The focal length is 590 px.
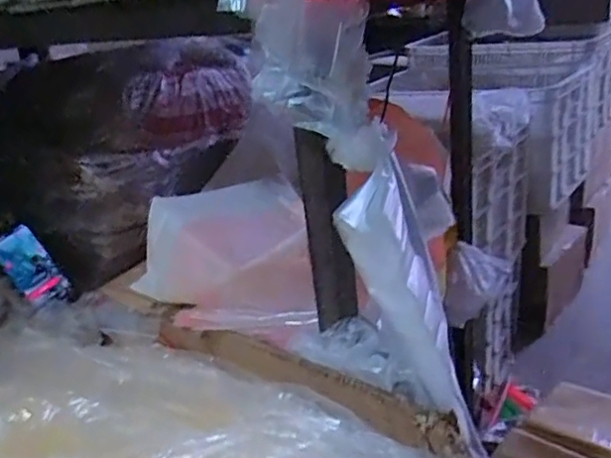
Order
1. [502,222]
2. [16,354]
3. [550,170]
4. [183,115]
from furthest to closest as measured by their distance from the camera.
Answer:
1. [550,170]
2. [502,222]
3. [183,115]
4. [16,354]

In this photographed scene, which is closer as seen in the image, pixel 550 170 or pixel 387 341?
pixel 387 341

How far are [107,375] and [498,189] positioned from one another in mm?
865

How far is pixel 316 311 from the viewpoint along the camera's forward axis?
70.3cm

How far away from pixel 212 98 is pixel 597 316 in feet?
4.073

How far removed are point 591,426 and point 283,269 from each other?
26.67 inches

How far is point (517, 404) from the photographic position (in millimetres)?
1377

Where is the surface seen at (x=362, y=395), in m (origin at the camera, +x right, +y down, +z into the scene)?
(0.060, 0.174, 0.620)

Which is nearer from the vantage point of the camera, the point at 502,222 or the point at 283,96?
the point at 283,96

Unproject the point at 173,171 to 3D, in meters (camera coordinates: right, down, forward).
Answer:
(-0.238, -0.104, 1.059)

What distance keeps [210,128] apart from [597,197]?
1.390m

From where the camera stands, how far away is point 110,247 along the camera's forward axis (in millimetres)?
1033

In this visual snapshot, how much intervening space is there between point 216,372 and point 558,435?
24.50 inches

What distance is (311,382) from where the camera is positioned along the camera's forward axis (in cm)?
66.8

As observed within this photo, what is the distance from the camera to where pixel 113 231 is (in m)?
1.028

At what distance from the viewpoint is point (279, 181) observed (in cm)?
93.3

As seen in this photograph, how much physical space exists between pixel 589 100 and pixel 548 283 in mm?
570

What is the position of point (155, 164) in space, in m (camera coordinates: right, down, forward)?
(-0.261, -0.113, 1.025)

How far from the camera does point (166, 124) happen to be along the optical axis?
3.466 ft

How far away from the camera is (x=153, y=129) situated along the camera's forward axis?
1.068m

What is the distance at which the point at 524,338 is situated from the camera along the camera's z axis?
1668mm

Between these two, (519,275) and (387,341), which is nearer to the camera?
(387,341)

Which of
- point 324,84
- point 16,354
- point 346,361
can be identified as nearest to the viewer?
point 324,84
